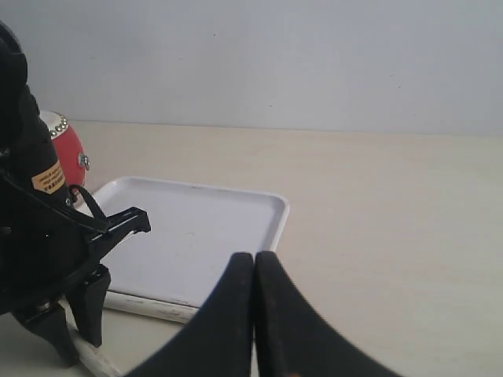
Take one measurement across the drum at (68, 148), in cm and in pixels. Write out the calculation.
Physical size ≈ 9.8 cm
Edge pixels: (54, 112), (83, 184)
Size in the image = √((83 − 54)² + (184 − 112)²) = 78 px
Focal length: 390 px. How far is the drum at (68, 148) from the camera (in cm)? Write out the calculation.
Distance from the camera = focal length × physical size / size in the image = 390 × 9.8 / 78 = 49.0 cm
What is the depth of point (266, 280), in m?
0.096
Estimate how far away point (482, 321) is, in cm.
33.1
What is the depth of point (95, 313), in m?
0.305
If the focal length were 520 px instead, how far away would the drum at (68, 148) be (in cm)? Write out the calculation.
Distance from the camera = focal length × physical size / size in the image = 520 × 9.8 / 78 = 65.3 cm
